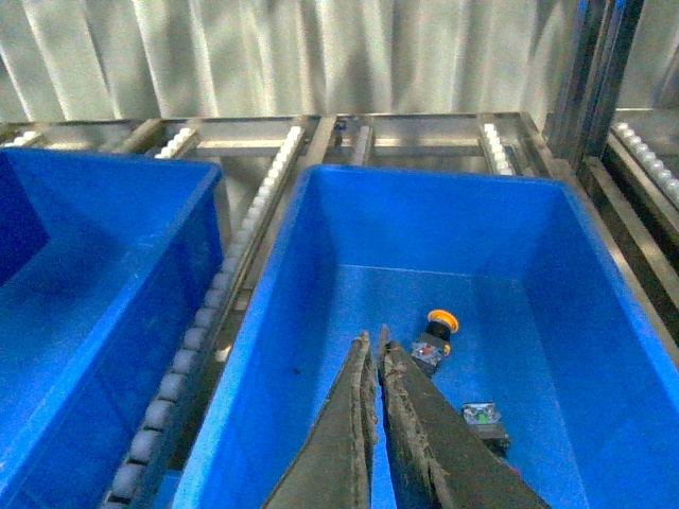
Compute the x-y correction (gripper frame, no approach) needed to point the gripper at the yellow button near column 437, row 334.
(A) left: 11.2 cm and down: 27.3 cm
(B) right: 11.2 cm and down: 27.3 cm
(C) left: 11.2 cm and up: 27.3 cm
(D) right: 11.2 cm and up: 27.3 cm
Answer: B
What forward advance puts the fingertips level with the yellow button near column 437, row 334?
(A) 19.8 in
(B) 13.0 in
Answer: B
